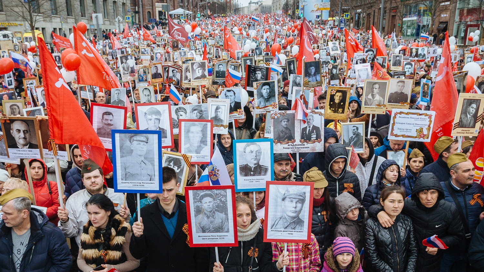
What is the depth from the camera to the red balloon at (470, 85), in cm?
780.5
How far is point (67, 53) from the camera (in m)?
7.24
